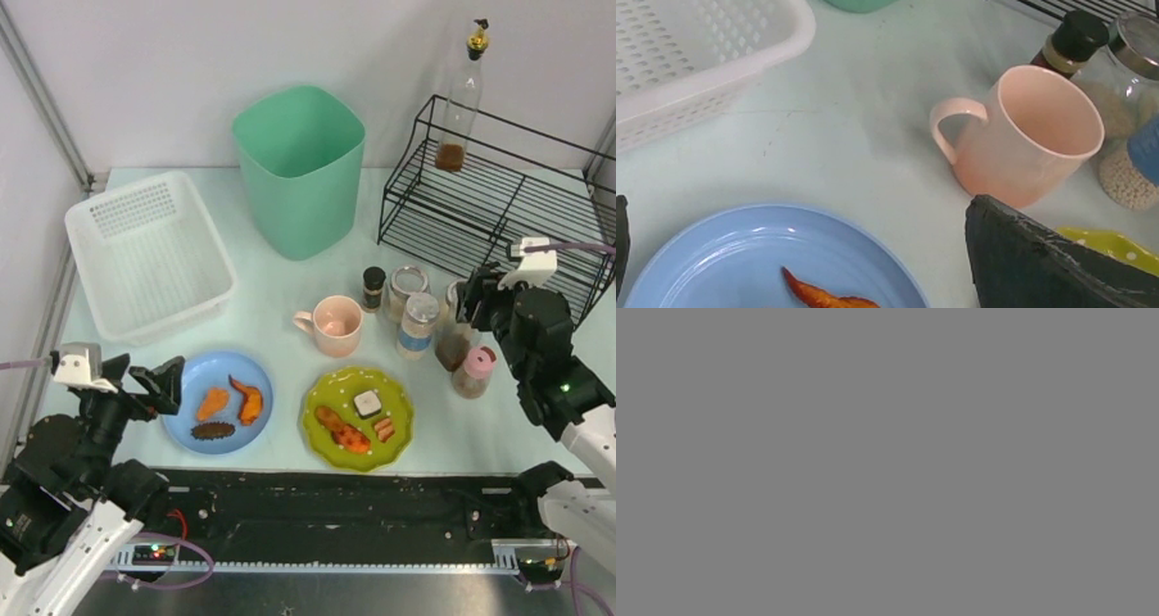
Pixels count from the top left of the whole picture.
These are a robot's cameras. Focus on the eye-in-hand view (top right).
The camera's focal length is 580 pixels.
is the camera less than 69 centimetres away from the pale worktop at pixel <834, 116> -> yes
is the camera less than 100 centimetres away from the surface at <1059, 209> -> yes
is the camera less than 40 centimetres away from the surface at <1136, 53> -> no
